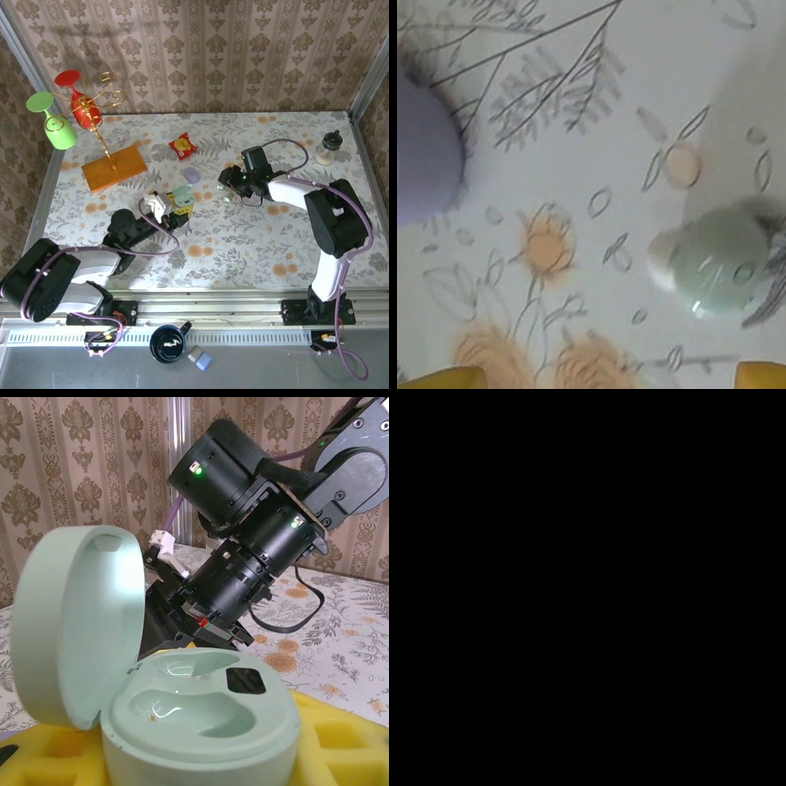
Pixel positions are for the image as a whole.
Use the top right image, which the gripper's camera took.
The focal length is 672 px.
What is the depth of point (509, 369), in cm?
18.6
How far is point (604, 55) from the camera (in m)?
0.15
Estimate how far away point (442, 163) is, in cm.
18.1
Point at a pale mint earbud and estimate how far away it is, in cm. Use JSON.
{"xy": [716, 257], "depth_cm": 12.4}
